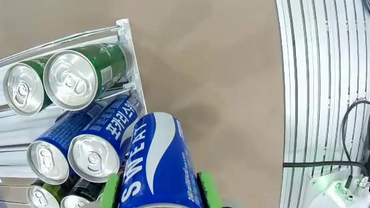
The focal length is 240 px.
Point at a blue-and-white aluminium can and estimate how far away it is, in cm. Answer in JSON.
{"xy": [159, 167], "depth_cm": 13.0}
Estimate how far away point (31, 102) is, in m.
0.203
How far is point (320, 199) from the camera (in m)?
0.498
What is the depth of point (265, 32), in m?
0.296
